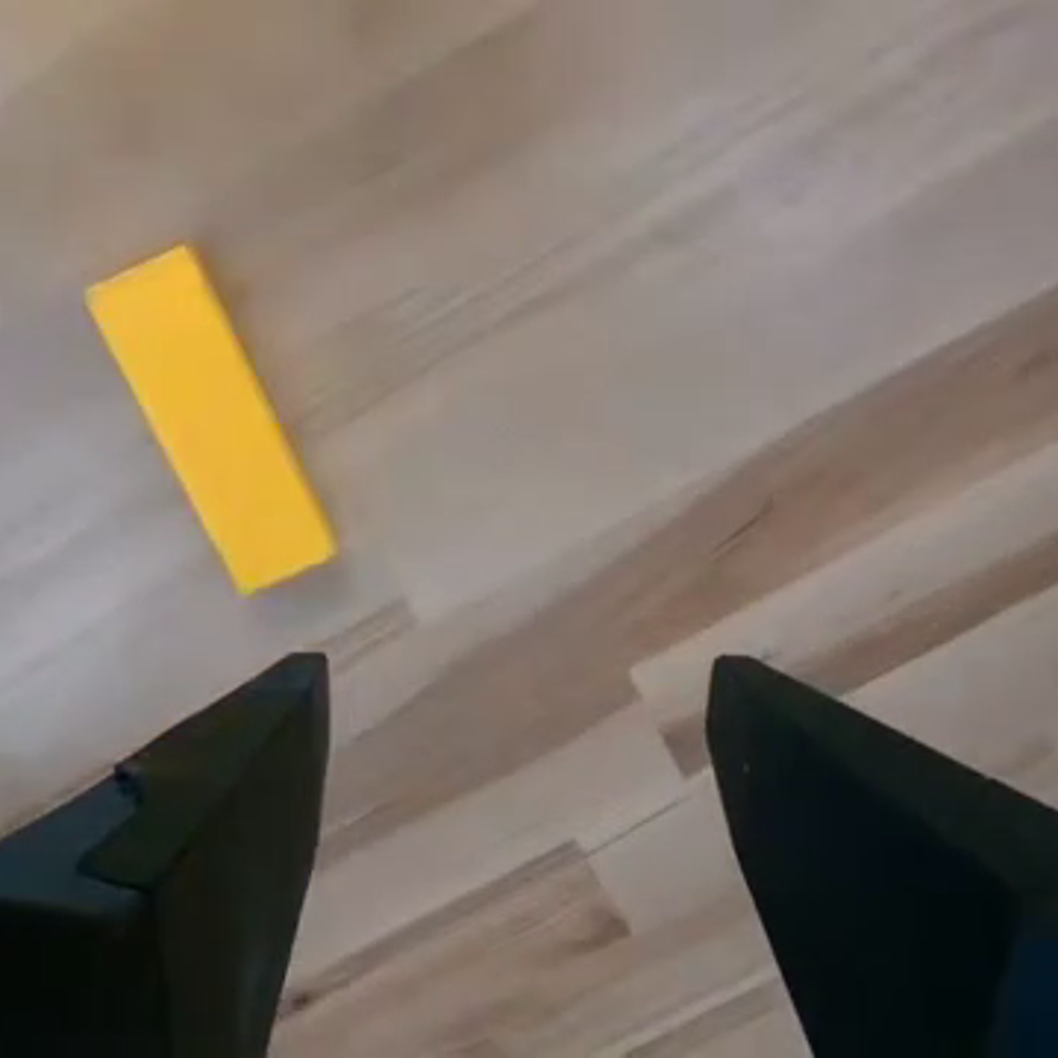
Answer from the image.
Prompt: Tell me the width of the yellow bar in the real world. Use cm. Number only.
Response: 3.2

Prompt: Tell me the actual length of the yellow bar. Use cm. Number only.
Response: 9.0

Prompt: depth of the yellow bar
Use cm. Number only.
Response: 24.9

